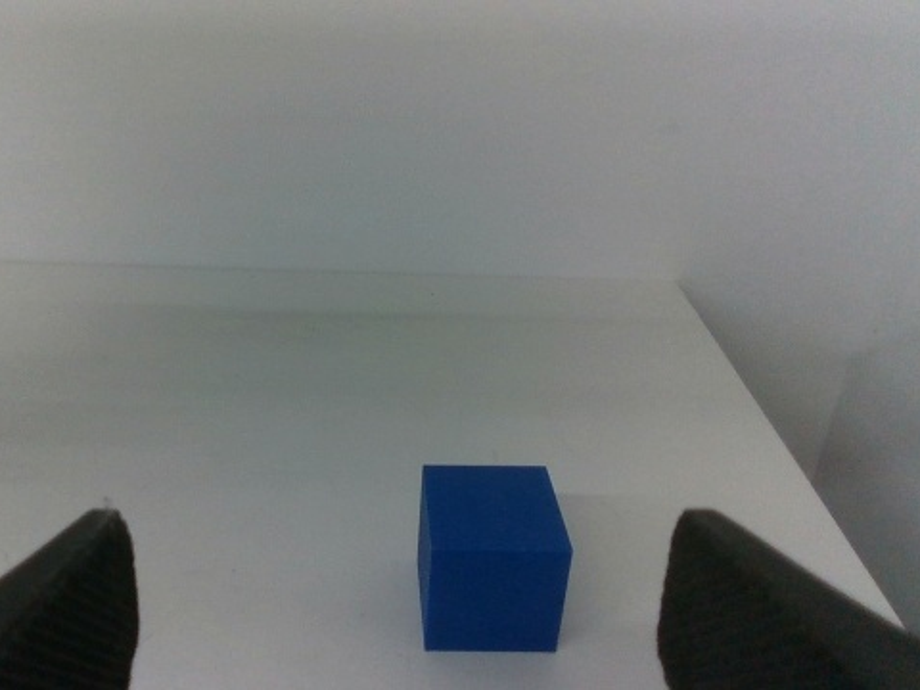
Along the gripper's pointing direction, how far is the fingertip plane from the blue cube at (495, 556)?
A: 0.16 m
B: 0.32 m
A
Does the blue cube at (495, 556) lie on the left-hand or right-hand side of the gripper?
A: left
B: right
B
